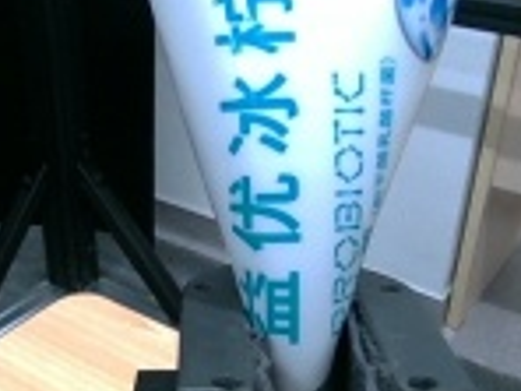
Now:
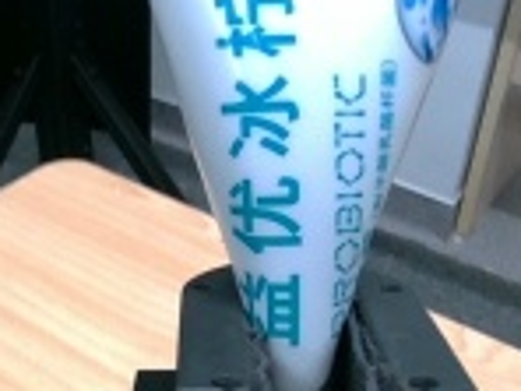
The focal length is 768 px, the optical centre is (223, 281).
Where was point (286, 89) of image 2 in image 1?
moved
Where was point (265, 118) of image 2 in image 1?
moved
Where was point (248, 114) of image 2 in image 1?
moved
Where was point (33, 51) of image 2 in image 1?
[42, 160]
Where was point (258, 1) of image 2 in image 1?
moved
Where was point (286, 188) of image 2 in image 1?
moved
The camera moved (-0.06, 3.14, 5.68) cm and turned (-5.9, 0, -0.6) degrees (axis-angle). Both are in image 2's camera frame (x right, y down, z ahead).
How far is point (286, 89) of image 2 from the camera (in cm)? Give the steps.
Match in image 1: it moved, so can't triangulate
Depth ~ 7.5 cm
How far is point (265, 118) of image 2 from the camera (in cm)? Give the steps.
Match in image 1: it moved, so can't triangulate
Depth ~ 7.7 cm
